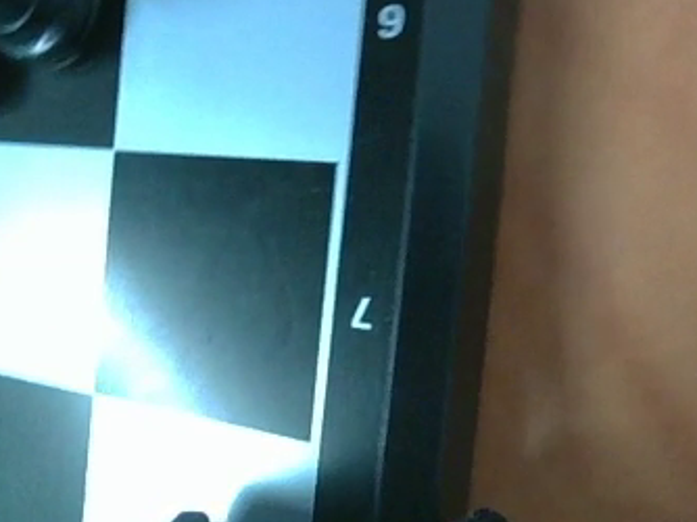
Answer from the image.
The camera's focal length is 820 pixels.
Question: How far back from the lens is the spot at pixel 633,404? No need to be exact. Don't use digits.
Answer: Nine centimetres.

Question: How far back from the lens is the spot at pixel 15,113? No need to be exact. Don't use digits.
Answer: Twelve centimetres.

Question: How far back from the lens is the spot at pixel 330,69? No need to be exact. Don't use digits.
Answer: Ten centimetres.

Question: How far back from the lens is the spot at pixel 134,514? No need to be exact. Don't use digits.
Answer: Eleven centimetres.

